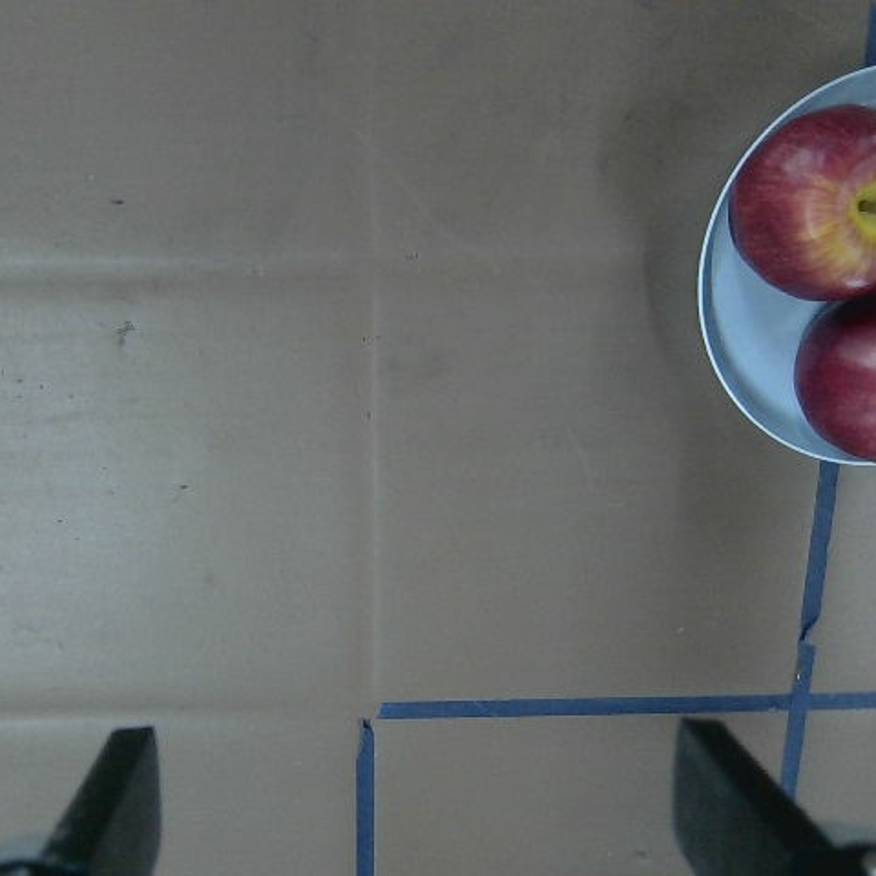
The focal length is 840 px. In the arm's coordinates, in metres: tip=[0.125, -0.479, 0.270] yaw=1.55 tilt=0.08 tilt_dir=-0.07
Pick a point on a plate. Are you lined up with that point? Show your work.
Plate: at (752, 323)
Spot straight below the gripper: (376, 460)
Gap right in the picture ≈ 0.182 m
Gap up in the picture ≈ 0.067 m
Picture right, in the arm's axes = (cos(yaw), sin(yaw)) = (cos(1.55), sin(1.55)) = (0.021, 1.000)
Picture up, in the arm's axes = (-sin(yaw), cos(yaw)) = (-1.000, 0.021)
Move = gap right × picture right + gap up × picture up = 0.182 × (0.021, 1.000) + 0.067 × (-1.000, 0.021) = (-0.063, 0.183) m
Target = tip + move = (0.125, -0.479) + (-0.063, 0.183) = (0.062, -0.296) m
Distance to move = √((-0.063)² + 0.183²) = 0.194 m
Lined up (within 0.02 m)? 0.194 ≥ 0.02, so no
